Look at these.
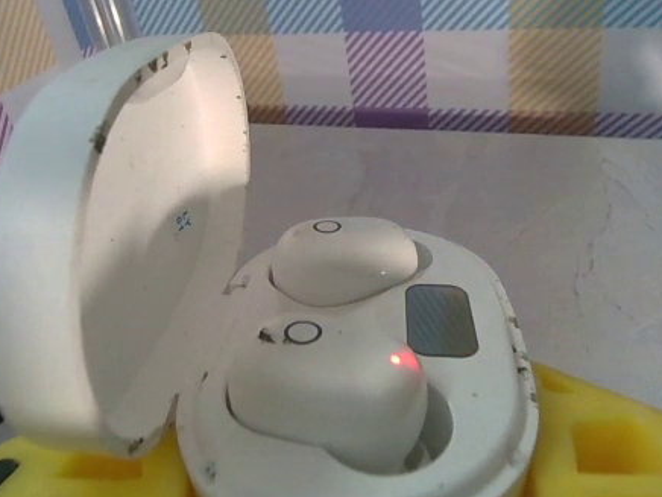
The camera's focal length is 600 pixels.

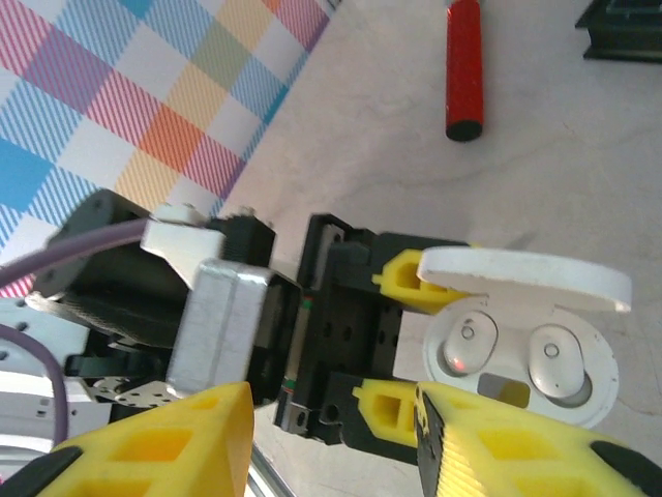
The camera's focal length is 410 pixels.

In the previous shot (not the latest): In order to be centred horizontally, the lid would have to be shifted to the right.
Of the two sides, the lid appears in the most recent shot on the right.
